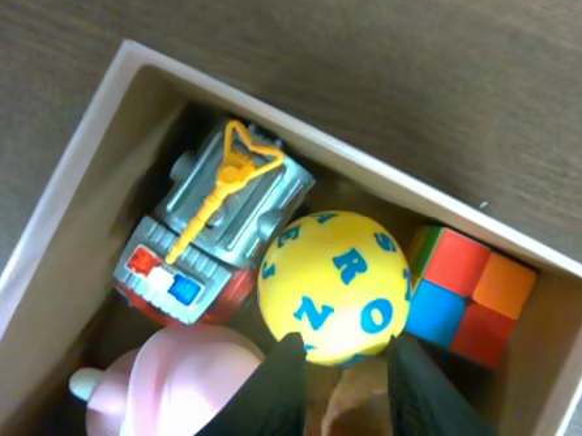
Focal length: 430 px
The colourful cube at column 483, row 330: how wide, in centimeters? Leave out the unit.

2.3

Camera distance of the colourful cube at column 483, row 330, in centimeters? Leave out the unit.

19.2

